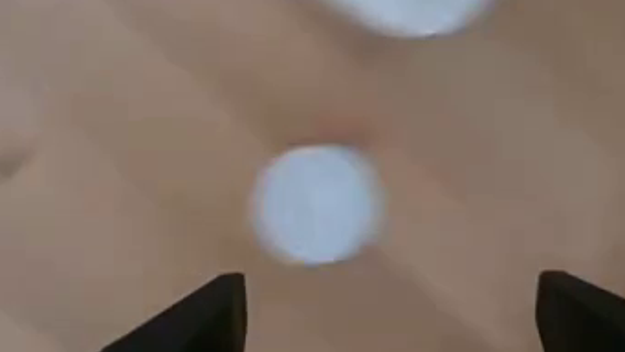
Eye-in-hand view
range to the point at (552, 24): 11.2 inches
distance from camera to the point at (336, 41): 11.0 inches
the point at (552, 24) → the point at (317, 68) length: 4.6 inches
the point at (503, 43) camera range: 11.2 inches
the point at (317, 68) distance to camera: 11.0 inches
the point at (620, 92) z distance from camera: 11.5 inches
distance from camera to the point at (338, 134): 11.2 inches
